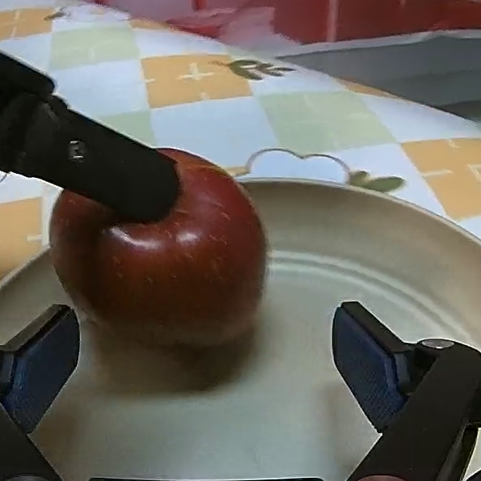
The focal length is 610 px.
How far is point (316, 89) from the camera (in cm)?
31.6
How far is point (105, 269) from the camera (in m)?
0.155
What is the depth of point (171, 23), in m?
0.823
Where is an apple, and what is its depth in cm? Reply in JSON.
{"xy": [182, 277], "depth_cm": 15.4}
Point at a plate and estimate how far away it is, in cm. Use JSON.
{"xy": [267, 408], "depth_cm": 17.5}
